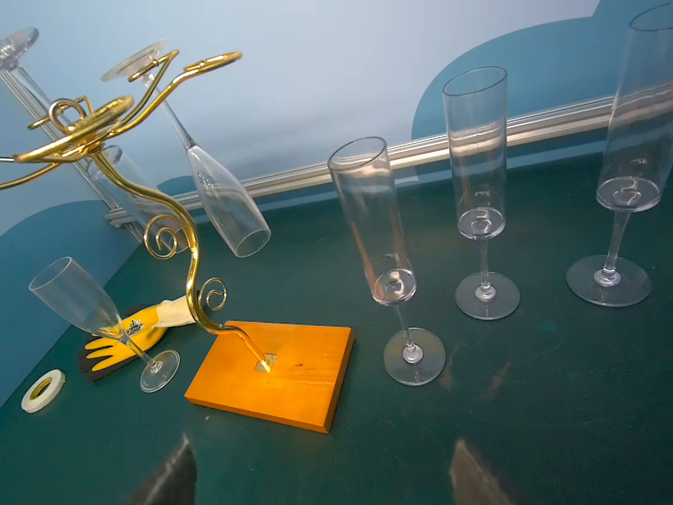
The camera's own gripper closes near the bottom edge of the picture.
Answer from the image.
Is 100 cm more than the distance from the fingertips to the stem located at (x=607, y=276)? Answer yes or no.
Answer:
Yes.
